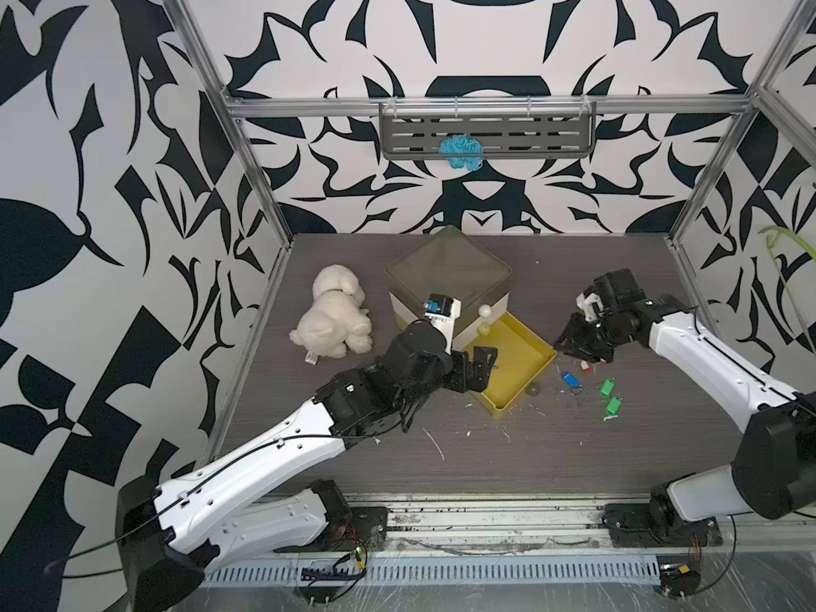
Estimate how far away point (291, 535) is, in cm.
58.1
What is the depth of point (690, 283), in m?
1.18
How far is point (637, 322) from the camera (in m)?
0.62
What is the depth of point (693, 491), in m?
0.60
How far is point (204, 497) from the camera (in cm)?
41.3
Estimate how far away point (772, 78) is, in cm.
89.0
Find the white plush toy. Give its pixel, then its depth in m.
(338, 316), 0.924 m
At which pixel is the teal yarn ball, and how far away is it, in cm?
(458, 143), 92.7 cm
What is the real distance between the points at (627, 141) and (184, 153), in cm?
100.4
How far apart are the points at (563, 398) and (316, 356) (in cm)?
56.8
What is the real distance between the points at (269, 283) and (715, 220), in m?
1.24
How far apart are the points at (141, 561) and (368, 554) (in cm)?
42.3
